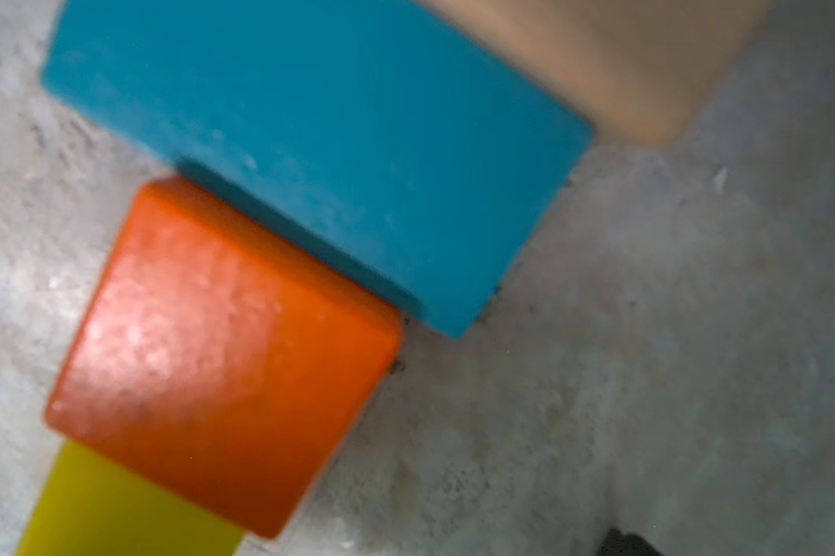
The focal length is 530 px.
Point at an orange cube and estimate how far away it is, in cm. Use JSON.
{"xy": [233, 351], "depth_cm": 5.9}
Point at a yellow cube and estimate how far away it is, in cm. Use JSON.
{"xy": [124, 547], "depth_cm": 7.1}
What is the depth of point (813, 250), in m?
0.084
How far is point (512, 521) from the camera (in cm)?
9.6
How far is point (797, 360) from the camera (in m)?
0.089
